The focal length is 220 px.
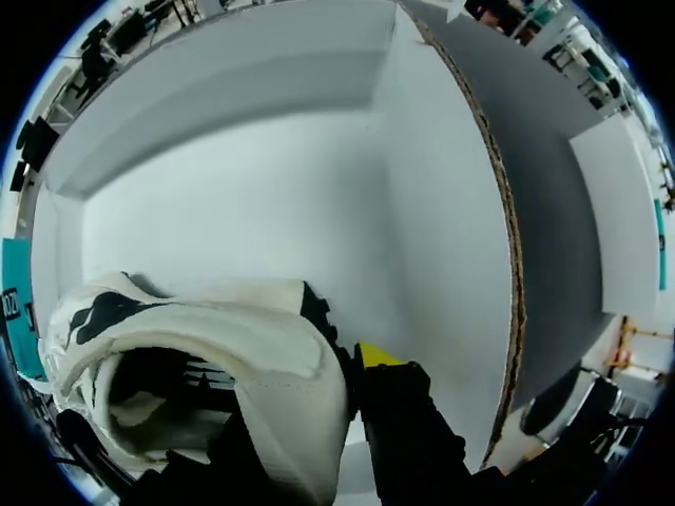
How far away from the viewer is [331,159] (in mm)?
149

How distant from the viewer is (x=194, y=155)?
0.14 metres

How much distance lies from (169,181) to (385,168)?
7.14 inches

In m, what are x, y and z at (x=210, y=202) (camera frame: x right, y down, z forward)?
(-0.097, -0.043, 0.144)

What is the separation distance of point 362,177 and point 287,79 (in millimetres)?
91

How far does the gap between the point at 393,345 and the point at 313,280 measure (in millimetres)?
71

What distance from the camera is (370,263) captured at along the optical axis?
0.15 metres

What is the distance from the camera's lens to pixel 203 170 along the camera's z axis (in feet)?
0.48

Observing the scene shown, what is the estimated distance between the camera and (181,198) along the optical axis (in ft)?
0.47

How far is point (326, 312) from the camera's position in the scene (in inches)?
5.60

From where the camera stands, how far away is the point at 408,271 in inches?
5.69

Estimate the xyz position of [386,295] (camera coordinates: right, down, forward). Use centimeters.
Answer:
(3.1, 2.4, 14.6)

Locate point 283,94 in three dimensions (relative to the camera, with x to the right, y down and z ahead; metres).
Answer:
(-0.041, -0.122, 0.127)

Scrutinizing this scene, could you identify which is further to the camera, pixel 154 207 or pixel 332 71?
pixel 154 207

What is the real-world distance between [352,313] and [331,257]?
1.55 inches

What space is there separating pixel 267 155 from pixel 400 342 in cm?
16.6

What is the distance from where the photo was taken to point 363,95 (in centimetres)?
13.8

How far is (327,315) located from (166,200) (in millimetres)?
164

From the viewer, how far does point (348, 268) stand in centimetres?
14.5

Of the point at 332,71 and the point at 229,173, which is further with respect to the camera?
the point at 229,173
